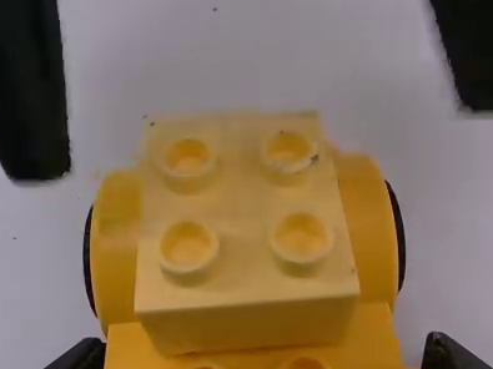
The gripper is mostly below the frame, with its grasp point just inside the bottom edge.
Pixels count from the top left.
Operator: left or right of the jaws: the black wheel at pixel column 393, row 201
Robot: I'm going with right.
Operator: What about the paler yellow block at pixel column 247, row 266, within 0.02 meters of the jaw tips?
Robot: no
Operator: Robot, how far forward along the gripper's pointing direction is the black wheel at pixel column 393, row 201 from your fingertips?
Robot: 0.015 meters.
